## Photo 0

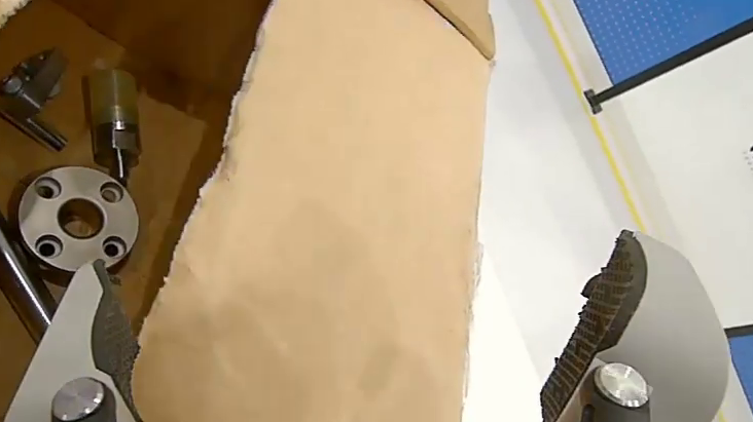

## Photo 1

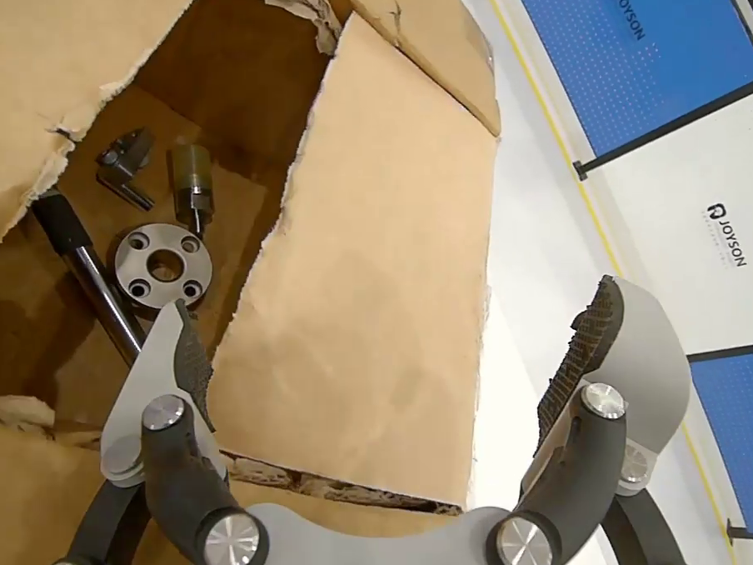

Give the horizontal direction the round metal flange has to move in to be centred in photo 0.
Right

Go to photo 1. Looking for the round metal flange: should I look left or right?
Left

